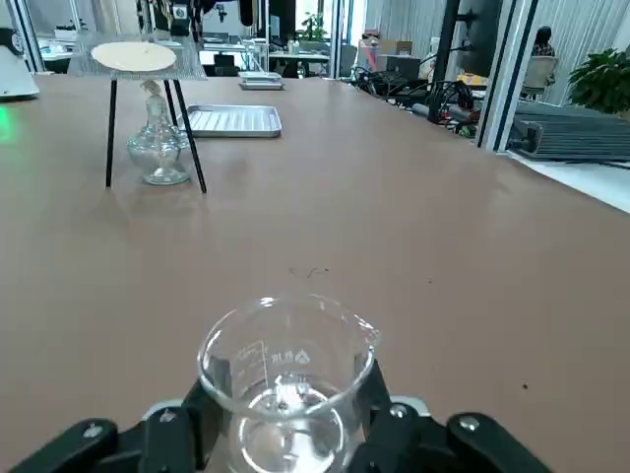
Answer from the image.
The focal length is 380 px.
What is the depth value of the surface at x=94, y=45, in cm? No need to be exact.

Depth: 39 cm.

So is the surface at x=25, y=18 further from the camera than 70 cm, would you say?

yes

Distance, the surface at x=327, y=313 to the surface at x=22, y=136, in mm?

About 700 mm.

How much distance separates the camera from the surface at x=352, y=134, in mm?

I'd say 747 mm.

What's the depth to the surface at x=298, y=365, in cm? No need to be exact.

Approximately 17 cm.

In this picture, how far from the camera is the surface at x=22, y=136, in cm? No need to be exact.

Its depth is about 63 cm.

